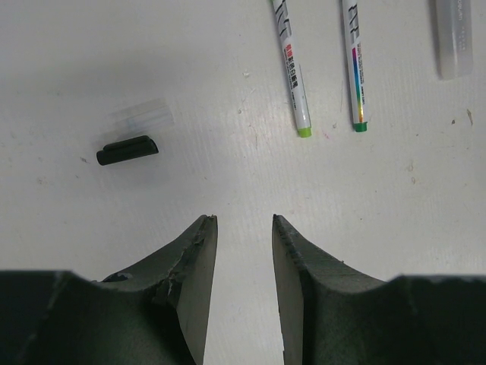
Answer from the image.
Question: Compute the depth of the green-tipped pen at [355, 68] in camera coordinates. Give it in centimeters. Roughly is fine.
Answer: Looks like 22cm.

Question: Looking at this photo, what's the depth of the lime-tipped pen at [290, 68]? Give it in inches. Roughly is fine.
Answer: The lime-tipped pen at [290, 68] sits about 9in away.

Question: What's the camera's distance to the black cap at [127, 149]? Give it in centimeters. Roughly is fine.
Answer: That's 21cm.

